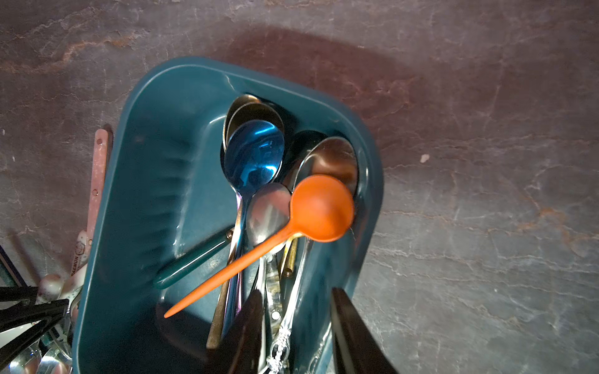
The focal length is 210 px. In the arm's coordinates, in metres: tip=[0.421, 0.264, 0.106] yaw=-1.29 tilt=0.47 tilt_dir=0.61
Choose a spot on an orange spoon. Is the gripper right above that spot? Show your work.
Orange spoon: pixel (327, 227)
Where the gripper would land: (311, 250)
Error right in the image ≈ 0.012 m
Error up in the image ≈ 0.028 m
Image right, in the arm's axes = (cos(yaw), sin(yaw)) = (cos(-1.29), sin(-1.29)) = (0.277, -0.961)
Image up, in the arm's axes = (-sin(yaw), cos(yaw)) = (0.961, 0.277)
Move = error right × image right + error up × image up = 0.012 × (0.277, -0.961) + 0.028 × (0.961, 0.277) = (0.030, -0.004) m
New position = tip + move = (0.421, 0.264) + (0.030, -0.004) = (0.451, 0.260) m
Distance to move = √(0.030² + (-0.004)²) = 0.030 m
Lined up (within 0.02 m)? 0.030 ≥ 0.02, so no
